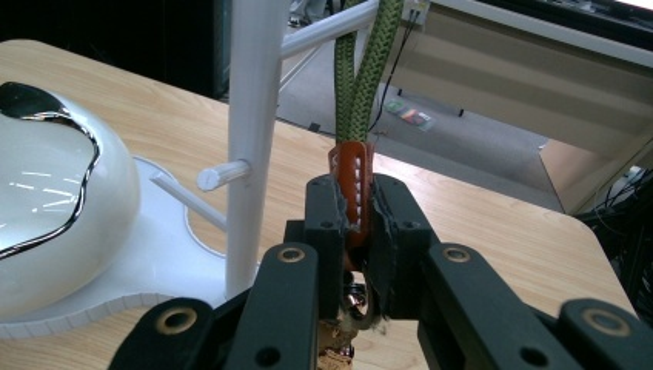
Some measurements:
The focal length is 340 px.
Give an estimate of the distance between the white post at [254, 116] and the thin white peg at [327, 30]. Report lengths in centimeters. Just the number.

5.1

Depth-wise, the white post at [254, 116] or the thin white peg at [327, 30]: which comes first?

thin white peg

I want to know how far point [114, 148] is from the camera. Report lengths in centimeters. Just the number.

20.0

